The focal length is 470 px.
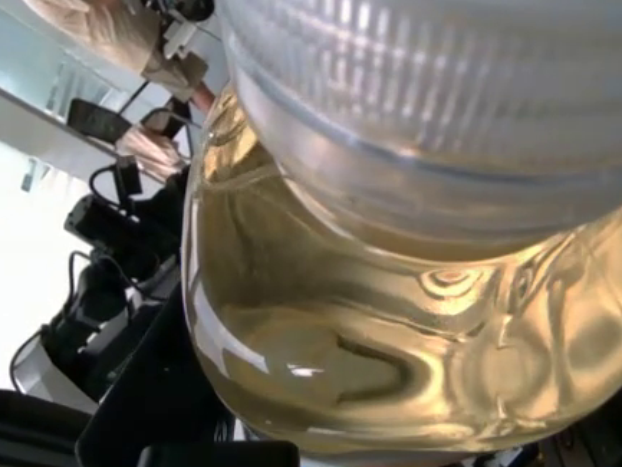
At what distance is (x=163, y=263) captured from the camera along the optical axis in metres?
0.596

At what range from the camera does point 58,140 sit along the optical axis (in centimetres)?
241.9

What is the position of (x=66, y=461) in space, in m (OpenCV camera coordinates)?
(-0.158, 0.148, 0.305)

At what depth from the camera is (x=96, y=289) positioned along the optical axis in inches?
23.04

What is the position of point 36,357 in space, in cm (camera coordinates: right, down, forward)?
(-33.8, 15.3, 58.4)

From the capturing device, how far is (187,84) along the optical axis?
239.9cm

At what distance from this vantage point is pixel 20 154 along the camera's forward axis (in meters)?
2.364

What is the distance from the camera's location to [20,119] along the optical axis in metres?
2.323

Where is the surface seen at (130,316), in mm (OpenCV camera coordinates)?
(-235, 109, 616)

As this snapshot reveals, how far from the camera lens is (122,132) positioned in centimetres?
269.7

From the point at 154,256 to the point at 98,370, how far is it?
0.171 meters

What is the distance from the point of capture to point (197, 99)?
248.7 centimetres

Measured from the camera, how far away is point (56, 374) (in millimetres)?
585
